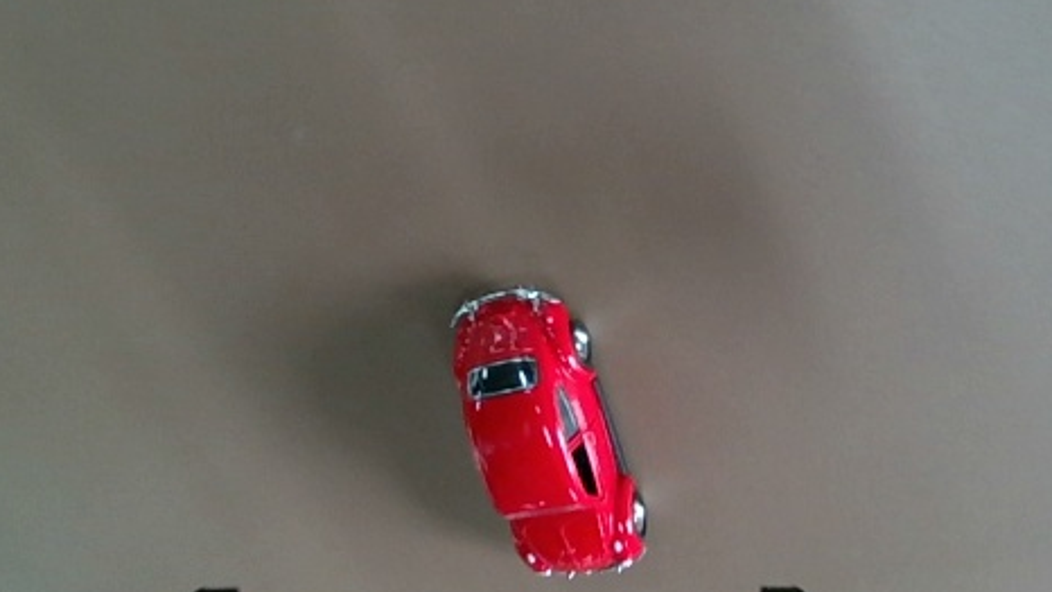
- Can the hand, opened 30 mm, get around the car at pixel (x=563, y=489)?
= No.
- What size is the car at pixel (x=563, y=489) along its longest edge? Measure in millimetres. Leave out the unit.
= 94
- Give the depth of the car at pixel (x=563, y=489) relative to the camera. Measure in millimetres. Leave out the unit.
= 266
